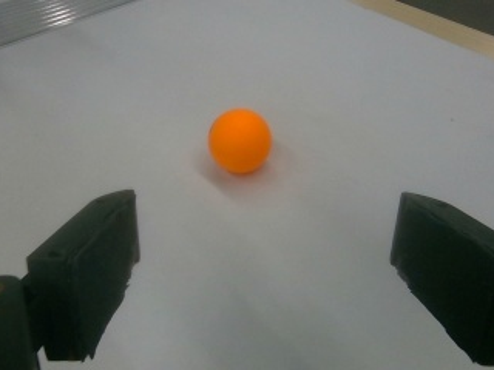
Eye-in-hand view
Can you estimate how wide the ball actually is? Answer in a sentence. The ball is approximately 40 mm in width.
